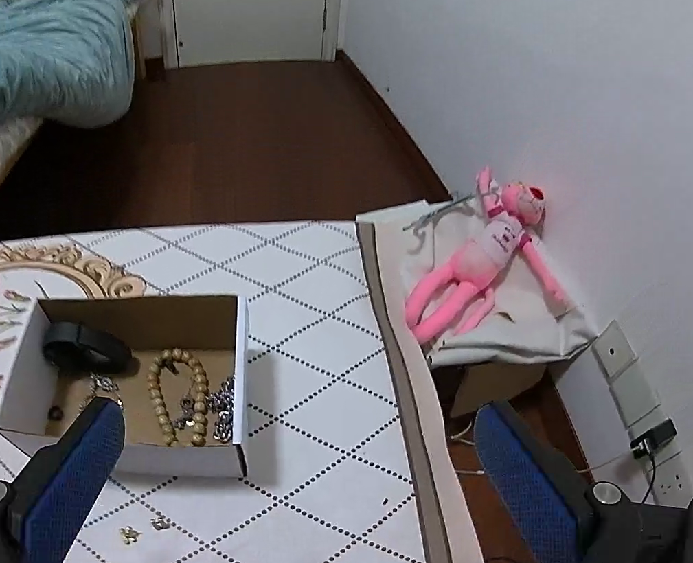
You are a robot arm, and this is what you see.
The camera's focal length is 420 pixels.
Query: The pink plush toy at (481,254) or the spot at pixel (331,147), farther from camera?
Result: The spot at pixel (331,147)
Query: Estimate depth: the spot at pixel (129,112). Roughly is fine.
Result: About 61 in
Query: The spot at pixel (162,561): less than 7 in from camera? True or false?
Result: False
Query: How far away does the spot at pixel (232,31) sit from the point where this was shot? Roughly is fine.
Result: About 74 in
Query: Not the pixel distance, the real one: how far is the pink plush toy at (481,254) from the spot at pixel (232,31)? Roughly is fine.
Result: About 73 in
Query: What's the range from the camera to the spot at pixel (153,396)? Roughly is fine.
Result: About 12 in
